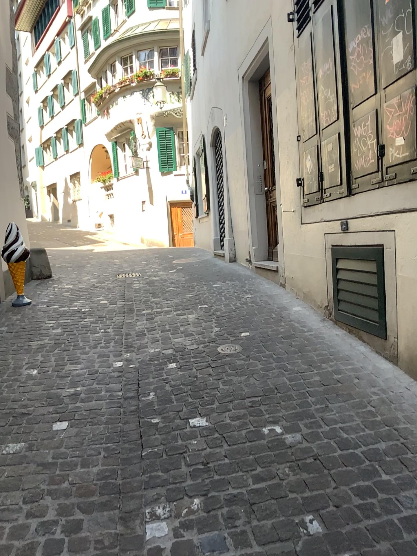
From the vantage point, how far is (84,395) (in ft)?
9.69

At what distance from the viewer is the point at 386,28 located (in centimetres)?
272

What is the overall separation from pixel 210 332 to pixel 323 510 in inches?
89.8

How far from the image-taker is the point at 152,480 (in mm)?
2090

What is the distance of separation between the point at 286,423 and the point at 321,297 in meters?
2.03

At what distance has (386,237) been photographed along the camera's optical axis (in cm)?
301

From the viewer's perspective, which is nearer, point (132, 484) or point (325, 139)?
point (132, 484)

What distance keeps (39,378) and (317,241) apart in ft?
8.53

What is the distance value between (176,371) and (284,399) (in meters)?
0.88

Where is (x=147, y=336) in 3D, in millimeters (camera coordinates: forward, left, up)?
(4023, 535, -523)

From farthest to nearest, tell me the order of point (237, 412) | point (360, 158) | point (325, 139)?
1. point (325, 139)
2. point (360, 158)
3. point (237, 412)

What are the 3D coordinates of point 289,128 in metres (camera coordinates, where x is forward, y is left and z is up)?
(4.81, -0.82, 1.54)

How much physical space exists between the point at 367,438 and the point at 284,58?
12.8 ft

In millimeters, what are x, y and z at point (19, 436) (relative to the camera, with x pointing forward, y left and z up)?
(2492, 1020, -861)

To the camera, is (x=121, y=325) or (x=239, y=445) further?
(x=121, y=325)

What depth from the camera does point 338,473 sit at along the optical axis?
201cm

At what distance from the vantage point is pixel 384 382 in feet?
9.18

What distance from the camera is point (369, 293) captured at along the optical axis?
10.9 ft

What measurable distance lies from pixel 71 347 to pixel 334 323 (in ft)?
7.32

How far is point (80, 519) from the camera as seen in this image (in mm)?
1861

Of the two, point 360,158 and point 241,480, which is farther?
point 360,158

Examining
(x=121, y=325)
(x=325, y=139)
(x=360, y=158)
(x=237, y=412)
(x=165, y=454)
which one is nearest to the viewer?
(x=165, y=454)

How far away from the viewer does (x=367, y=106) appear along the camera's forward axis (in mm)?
3018
